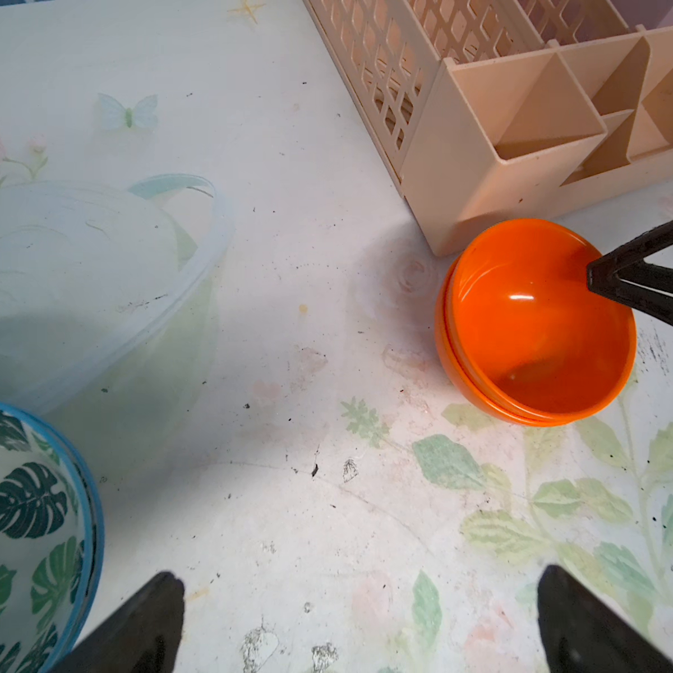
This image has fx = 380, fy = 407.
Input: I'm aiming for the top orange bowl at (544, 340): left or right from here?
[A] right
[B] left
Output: [A]
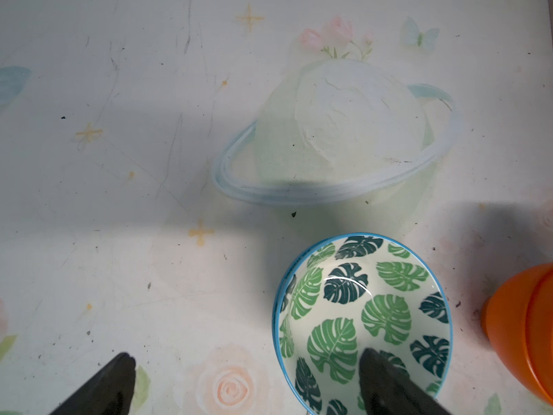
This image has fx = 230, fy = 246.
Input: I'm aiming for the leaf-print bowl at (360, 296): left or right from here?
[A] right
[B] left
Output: [A]
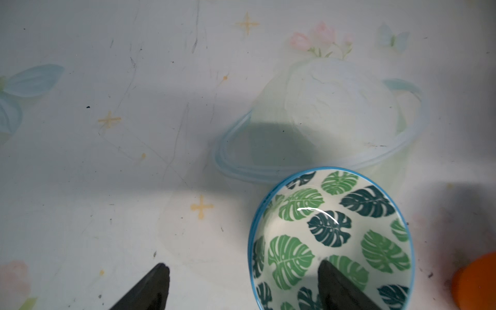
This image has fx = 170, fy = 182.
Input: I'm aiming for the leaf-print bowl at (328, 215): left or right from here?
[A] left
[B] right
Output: [B]
